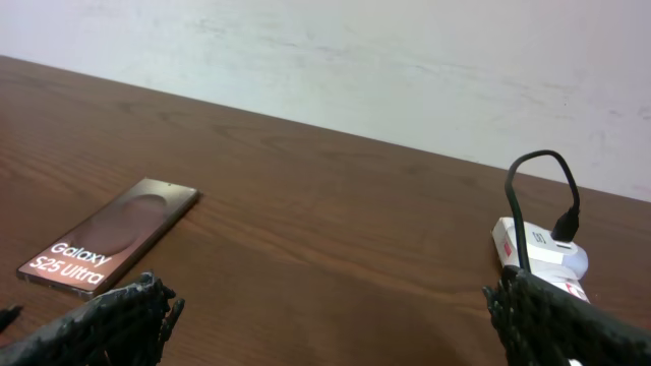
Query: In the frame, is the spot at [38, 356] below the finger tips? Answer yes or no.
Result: yes
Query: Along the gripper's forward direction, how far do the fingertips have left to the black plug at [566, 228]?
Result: 0.193 meters
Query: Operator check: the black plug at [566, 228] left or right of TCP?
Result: right
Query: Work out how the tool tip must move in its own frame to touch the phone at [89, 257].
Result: 0.202 meters left, 0.106 meters down, 0.156 meters forward
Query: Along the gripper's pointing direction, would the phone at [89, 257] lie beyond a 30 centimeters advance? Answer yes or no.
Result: no
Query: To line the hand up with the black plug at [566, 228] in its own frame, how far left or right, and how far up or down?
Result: 0.229 meters right, 0.098 meters down
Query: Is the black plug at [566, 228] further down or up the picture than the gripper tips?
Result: up
